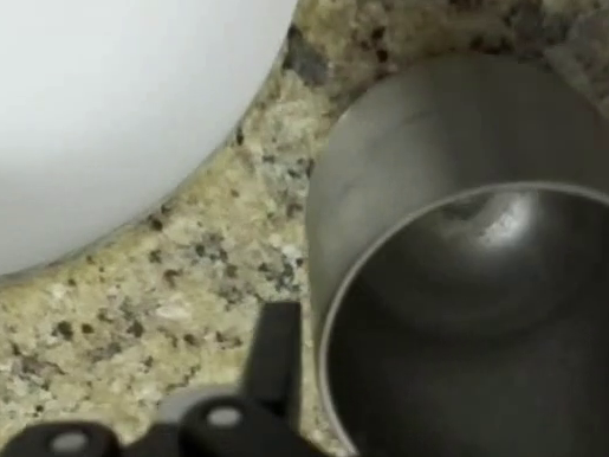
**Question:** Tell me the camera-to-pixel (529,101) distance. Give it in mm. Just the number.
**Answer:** 199

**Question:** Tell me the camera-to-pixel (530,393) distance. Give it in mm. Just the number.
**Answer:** 223

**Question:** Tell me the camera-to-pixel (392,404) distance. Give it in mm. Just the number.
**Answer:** 218

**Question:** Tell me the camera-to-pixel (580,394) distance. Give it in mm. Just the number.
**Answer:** 214

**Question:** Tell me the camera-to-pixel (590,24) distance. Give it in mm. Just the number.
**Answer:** 246

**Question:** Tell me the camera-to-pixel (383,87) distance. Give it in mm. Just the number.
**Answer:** 229

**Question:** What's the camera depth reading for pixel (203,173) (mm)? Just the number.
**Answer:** 275

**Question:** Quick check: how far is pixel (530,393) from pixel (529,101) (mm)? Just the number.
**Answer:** 77

